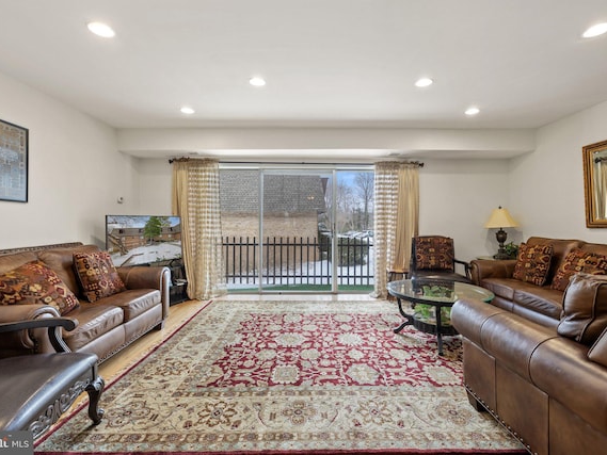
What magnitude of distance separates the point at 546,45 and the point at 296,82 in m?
1.95

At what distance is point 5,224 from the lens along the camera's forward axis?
2.55 meters

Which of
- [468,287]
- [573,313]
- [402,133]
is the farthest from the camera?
[402,133]

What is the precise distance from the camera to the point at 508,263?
3.70 m

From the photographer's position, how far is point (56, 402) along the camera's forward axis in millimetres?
1278

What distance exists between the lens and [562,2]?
1762 millimetres

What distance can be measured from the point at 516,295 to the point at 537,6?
8.40ft

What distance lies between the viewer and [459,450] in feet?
4.82

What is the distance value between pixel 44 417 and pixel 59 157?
9.63ft

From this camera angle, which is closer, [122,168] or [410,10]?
[410,10]

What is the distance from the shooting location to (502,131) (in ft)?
13.5

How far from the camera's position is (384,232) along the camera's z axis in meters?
4.55

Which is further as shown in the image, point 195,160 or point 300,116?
point 195,160

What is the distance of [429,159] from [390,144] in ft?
3.23

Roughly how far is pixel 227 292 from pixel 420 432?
364 centimetres

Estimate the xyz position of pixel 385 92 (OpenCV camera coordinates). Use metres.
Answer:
(0.83, -1.36, 2.95)

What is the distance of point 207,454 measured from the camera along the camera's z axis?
1439mm

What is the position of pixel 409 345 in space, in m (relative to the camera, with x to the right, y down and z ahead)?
(0.98, 1.10, 2.72)

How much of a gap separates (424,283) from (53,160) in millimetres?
4199

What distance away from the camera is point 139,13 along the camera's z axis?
184cm

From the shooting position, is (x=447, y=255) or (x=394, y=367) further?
(x=447, y=255)

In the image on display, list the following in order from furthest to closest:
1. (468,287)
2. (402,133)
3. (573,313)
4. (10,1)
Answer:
(402,133) > (468,287) > (10,1) > (573,313)

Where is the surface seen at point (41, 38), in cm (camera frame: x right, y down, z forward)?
(-187, -135, 207)
